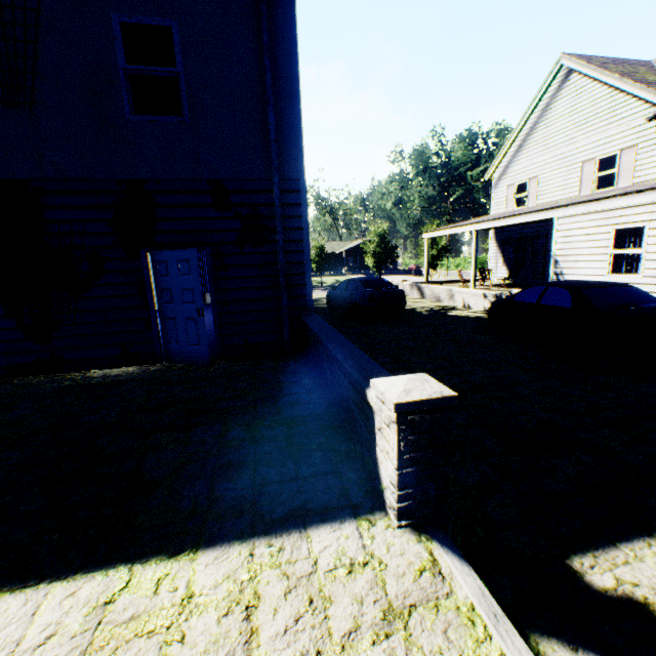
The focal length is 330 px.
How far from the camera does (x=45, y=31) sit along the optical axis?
5.33 meters

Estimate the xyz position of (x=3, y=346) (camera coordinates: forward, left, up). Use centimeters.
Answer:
(602, 595, -35)

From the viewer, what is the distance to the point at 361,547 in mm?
2178

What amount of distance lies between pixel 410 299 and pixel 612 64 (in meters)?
14.4

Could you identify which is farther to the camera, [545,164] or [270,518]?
[545,164]

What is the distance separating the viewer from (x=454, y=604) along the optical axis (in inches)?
70.8

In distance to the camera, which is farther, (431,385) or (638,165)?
(638,165)

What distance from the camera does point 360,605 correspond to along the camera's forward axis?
1.82 meters

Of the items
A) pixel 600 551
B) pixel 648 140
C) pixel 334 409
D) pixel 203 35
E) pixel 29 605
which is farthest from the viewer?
pixel 648 140

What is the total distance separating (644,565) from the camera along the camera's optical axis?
8.00 ft

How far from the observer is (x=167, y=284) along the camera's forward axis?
623 cm

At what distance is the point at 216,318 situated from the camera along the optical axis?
670 cm

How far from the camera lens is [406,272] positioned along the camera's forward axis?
210 feet

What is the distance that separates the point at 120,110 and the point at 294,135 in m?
3.05

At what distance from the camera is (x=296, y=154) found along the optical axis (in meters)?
6.46

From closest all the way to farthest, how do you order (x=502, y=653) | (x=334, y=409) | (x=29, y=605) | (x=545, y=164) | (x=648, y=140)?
(x=502, y=653)
(x=29, y=605)
(x=334, y=409)
(x=648, y=140)
(x=545, y=164)

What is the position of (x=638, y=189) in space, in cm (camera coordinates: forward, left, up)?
(979, -925, 415)

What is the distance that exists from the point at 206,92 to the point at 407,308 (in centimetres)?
1215

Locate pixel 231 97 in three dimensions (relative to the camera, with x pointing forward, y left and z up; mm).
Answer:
(6047, 1786, 4242)

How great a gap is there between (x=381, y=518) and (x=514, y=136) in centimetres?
2372

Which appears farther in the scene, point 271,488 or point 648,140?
point 648,140

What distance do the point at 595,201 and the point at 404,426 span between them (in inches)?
496

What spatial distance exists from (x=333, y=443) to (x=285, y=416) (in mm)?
885
